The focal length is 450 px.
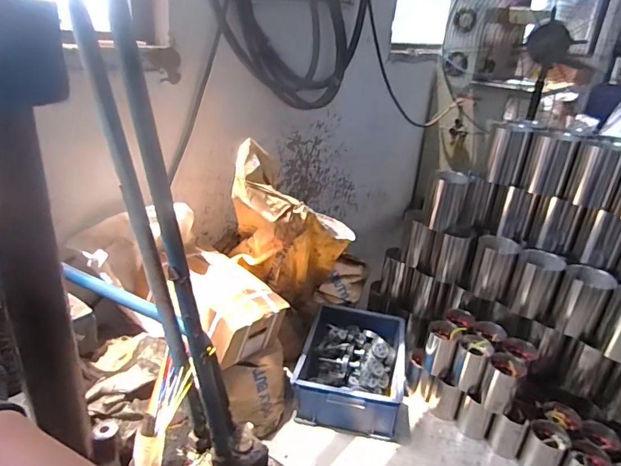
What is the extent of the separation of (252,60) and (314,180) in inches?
23.11

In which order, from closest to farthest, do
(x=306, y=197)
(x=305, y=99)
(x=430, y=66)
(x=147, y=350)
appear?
(x=147, y=350), (x=305, y=99), (x=306, y=197), (x=430, y=66)

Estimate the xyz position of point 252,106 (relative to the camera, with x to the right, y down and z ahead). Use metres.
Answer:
(-0.184, -0.404, 1.440)

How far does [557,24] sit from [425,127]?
86.0 cm

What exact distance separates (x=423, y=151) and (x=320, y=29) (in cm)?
115.2

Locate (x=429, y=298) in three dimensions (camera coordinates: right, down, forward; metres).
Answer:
(0.387, 0.212, 1.457)

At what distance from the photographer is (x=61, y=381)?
1.781ft

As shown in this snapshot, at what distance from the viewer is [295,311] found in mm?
1497

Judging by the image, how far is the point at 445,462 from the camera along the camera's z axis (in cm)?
118.7

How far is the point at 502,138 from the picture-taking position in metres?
1.281

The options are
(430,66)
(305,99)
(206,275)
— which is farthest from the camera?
(430,66)

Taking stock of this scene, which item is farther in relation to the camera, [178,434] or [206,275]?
[206,275]

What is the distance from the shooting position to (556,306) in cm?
121.1

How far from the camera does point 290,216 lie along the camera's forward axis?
1.105 m

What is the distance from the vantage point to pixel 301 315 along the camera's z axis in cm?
150.1

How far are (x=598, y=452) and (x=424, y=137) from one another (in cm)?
168.7

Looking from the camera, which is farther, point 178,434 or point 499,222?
point 499,222

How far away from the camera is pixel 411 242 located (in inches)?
57.36

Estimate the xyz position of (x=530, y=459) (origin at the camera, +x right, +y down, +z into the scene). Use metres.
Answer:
(0.555, 0.571, 1.133)

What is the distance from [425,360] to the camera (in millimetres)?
1305

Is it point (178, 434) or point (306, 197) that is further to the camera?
point (306, 197)

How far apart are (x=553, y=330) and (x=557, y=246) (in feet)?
0.773

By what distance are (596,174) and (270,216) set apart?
33.59 inches
